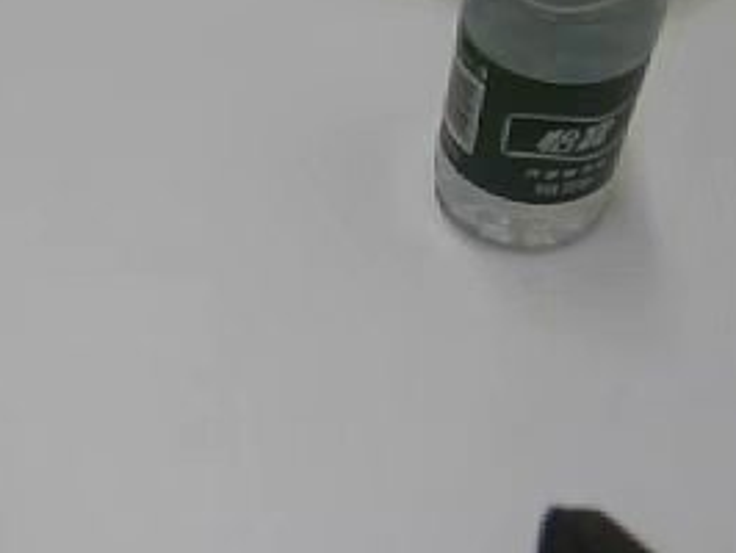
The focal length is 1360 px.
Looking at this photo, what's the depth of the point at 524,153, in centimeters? In camera coordinates, the point at 524,153 has a depth of 42.0 cm.
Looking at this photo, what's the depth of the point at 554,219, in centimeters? In camera coordinates, the point at 554,219 has a depth of 44.4 cm.
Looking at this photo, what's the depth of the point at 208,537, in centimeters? In camera coordinates, the point at 208,537 has a depth of 38.0 cm.
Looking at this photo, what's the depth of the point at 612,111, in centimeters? In camera coordinates, the point at 612,111 has a depth of 41.3 cm.
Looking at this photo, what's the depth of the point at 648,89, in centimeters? In camera coordinates, the point at 648,89 has a depth of 51.3 cm.
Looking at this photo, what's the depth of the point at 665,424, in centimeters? In camera coordinates, the point at 665,424 has a depth of 41.7 cm.
